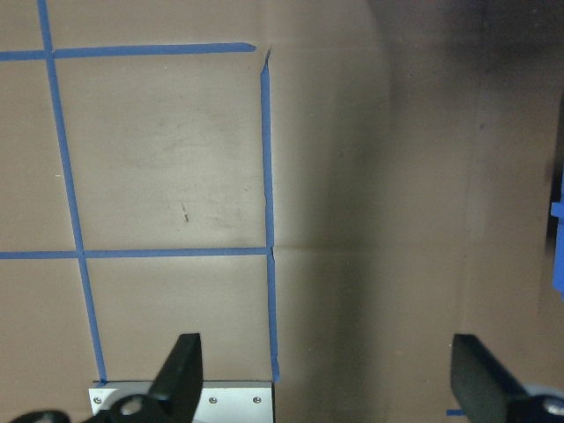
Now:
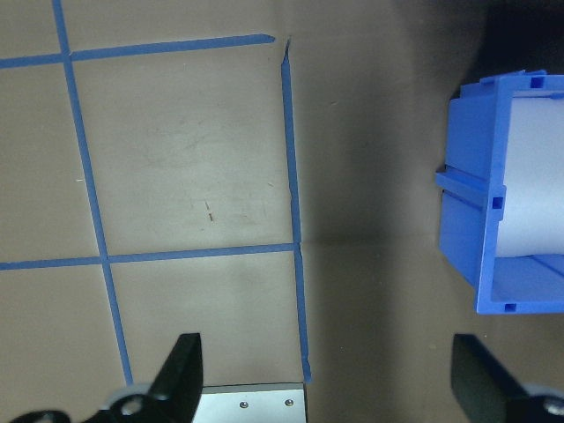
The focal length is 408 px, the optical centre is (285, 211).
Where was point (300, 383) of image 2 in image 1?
[269, 382]
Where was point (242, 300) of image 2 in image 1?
[215, 300]
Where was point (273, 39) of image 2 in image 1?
[254, 48]
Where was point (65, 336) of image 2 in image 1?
[40, 326]
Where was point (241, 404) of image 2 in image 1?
[211, 400]
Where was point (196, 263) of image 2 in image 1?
[170, 262]
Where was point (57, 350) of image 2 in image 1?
[32, 339]
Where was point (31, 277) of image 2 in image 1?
[8, 267]
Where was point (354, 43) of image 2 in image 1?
[333, 56]
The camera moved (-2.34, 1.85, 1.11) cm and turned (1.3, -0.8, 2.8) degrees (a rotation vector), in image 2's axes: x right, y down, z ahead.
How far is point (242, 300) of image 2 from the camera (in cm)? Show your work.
Same point in image 1: (215, 300)
Lens distortion: small
Without the rotation = (215, 300) rotated by (-1.3, 0.8, -2.8) degrees = (225, 313)
Shift in x = 225 - 242 = -17 px
Pixels from centre = 225 - 285 = -60 px
Depth = (focal length * move right - pixels from centre * move ahead) / shift = (408 * (-2.34) - (-60) * 1.11) / (-17) = (-954.72 - (-66.6)) / (-17) = -888.12 / (-17) = 52.2 cm
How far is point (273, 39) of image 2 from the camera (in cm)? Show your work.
Same point in image 1: (254, 48)
Lens distortion: small
Without the rotation = (254, 48) rotated by (-1.3, 0.8, -2.8) degrees = (252, 60)
Shift in x = 252 - 273 = -21 px
Pixels from centre = 252 - 285 = -33 px
Depth = (focal length * move right - pixels from centre * move ahead) / shift = (408 * (-2.34) - (-33) * 1.11) / (-21) = (-954.72 - (-36.63)) / (-21) = -918.09 / (-21) = 43.7 cm
